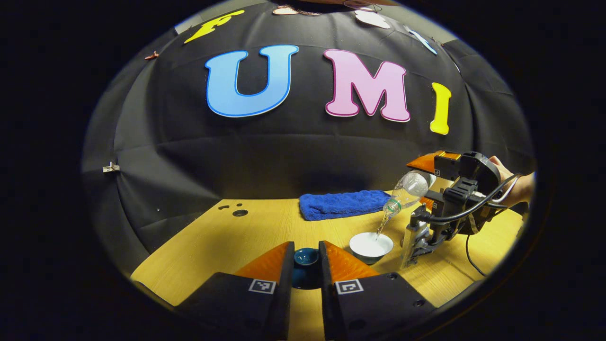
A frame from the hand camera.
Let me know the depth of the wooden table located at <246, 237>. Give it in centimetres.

The camera is 32.1 cm from the wooden table located at <246, 237>.

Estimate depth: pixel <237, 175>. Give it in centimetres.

That's 50.2 cm.

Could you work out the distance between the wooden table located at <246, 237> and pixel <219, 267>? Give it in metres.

Close to 0.125 m.

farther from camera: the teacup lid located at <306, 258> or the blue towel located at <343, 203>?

It's the blue towel.

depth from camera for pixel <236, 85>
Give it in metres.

Roughly 0.356 m from the viewpoint.

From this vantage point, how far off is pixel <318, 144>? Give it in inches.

Pixel <318, 144> sits about 18.4 in away.

